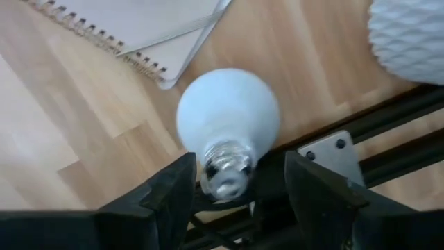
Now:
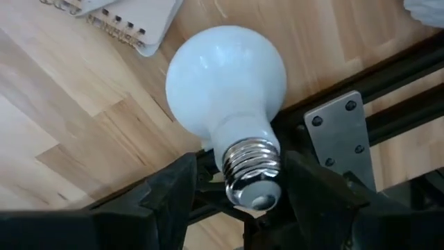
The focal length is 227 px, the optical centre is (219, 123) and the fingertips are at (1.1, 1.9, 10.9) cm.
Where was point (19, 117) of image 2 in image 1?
[54, 134]
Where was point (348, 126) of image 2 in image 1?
[340, 163]
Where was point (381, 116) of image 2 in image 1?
[374, 159]
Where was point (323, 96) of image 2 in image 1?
[316, 135]
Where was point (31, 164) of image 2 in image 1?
[52, 178]
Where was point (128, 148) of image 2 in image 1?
[138, 170]
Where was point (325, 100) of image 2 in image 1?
[317, 138]
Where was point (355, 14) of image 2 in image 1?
[340, 67]
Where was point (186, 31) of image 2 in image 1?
[198, 71]
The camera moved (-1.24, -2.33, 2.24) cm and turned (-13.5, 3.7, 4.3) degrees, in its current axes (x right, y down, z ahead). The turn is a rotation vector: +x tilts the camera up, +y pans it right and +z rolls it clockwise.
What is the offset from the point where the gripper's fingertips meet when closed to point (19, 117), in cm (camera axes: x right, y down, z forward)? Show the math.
In image 1: (54, 134)
Lens distortion: small
With the camera's turn undone = (54, 134) rotated by (13.5, -3.7, -4.3) degrees = (28, 93)
Shift in y = 93 - 117 = -24 px
Pixels from centre = 93 - 123 = -30 px
Depth = (focal length * move down - pixels from centre * move ahead) / shift = (227 * (-2.33) - (-30) * 2.24) / (-24) = (-528.91 - (-67.2)) / (-24) = -461.71 / (-24) = 19.2 cm
Right of the camera ~ -17.1 cm
Down from the camera ~ -0.5 cm
From the fingertips = (right, down, depth) - fingertips = (-17.1, -0.5, 19.2) - (1.1, 1.9, 10.9) = (-18.2, -2.4, 8.3) cm
Between the fingers? no
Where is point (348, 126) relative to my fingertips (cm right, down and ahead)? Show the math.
In image 1: (340, 163)
Lens distortion: small
With the camera's turn undone = (340, 163) rotated by (13.5, -3.7, -4.3) degrees = (321, 100)
Shift in x = 321 - 348 = -27 px
Pixels from centre = 321 - 219 = 102 px
Depth = (focal length * move right - pixels from centre * move ahead) / shift = (227 * (-1.24) - 102 * 2.24) / (-27) = (-281.48 - 228.48) / (-27) = -509.96 / (-27) = 18.9 cm
Right of the camera = (x - centre x) * depth / focal length = (348 - 219) * 18.9 / 227 = 10.7 cm
Down from the camera = (y - centre y) * depth / focal length = (126 - 123) * 18.9 / 227 = 0.2 cm
From the fingertips = (right, down, depth) - fingertips = (10.7, 0.2, 18.9) - (1.1, 1.9, 10.9) = (9.6, -1.7, 8.0) cm
Between the fingers? no
